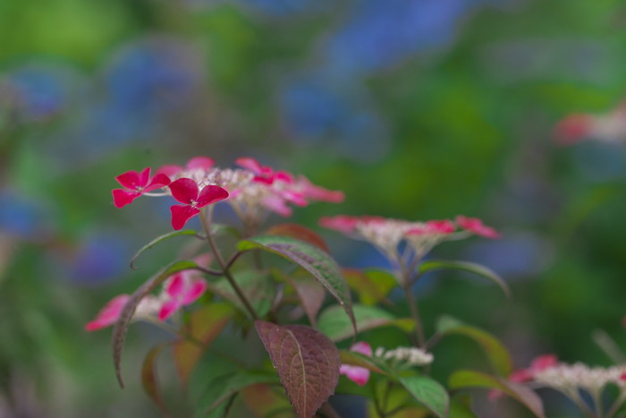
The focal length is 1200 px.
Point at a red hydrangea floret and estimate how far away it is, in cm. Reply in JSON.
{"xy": [192, 200], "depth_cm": 43.8}
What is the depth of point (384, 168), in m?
1.340
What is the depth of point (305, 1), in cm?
161.9
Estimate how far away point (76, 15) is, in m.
2.055
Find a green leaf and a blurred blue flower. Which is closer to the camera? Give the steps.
Green leaf: pixel (132, 307), depth ≈ 45.4 cm
Blurred blue flower: pixel (334, 117), depth ≈ 146.1 cm
Depths: 45.4 < 146.1
Closer: green leaf
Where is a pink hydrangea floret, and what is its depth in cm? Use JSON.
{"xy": [181, 293], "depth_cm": 50.6}
